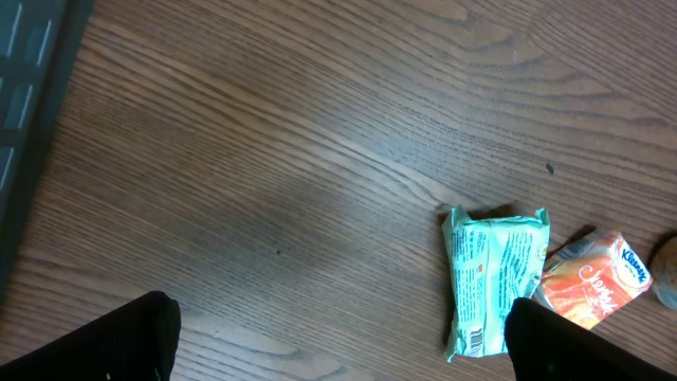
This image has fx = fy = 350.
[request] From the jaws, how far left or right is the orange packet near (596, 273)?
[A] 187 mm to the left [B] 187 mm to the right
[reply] B
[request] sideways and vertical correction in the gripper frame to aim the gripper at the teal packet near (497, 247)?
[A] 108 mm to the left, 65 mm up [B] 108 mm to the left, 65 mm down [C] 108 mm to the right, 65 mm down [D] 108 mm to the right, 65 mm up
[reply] C
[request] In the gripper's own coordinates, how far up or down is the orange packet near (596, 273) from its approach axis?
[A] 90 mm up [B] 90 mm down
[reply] B
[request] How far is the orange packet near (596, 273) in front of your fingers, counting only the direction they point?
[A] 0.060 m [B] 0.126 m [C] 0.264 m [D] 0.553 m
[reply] B
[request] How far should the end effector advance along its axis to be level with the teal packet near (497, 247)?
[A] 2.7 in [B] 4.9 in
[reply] B
